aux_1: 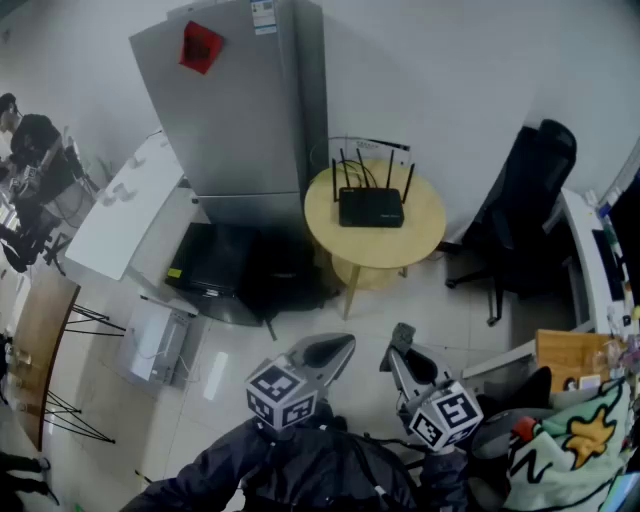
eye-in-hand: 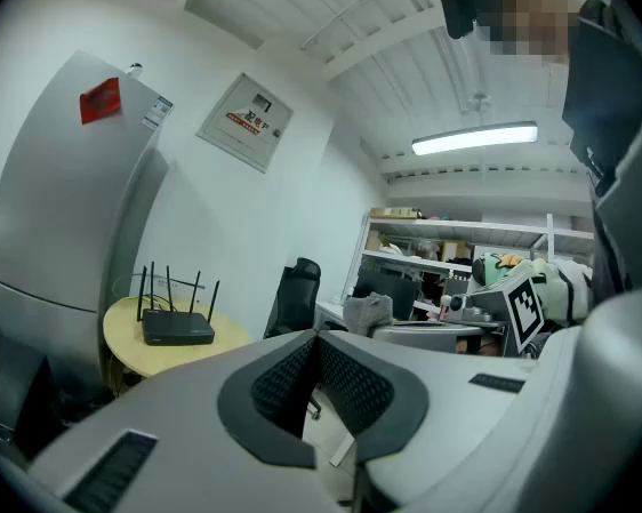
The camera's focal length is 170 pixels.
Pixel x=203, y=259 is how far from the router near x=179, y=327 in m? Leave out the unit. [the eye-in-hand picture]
0.49
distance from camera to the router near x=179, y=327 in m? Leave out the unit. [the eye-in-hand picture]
0.51
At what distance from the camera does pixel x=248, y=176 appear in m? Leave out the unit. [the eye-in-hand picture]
1.00
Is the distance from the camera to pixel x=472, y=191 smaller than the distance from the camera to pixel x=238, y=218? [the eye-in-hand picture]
no
